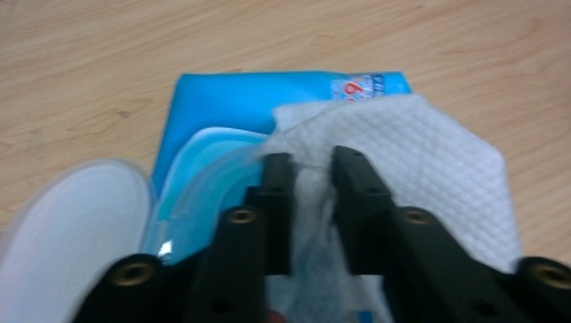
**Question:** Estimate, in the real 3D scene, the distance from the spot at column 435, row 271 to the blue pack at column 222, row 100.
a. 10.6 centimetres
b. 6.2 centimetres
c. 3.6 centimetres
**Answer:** a. 10.6 centimetres

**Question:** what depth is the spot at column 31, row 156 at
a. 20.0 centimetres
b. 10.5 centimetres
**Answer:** a. 20.0 centimetres

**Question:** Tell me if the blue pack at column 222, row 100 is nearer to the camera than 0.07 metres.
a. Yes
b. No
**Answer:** b. No

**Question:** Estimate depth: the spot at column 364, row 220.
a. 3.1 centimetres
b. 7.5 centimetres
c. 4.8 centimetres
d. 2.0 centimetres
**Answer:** b. 7.5 centimetres

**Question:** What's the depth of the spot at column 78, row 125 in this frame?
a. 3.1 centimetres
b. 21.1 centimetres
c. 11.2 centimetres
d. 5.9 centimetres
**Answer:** b. 21.1 centimetres

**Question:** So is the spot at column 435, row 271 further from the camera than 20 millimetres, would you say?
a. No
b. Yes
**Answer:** b. Yes

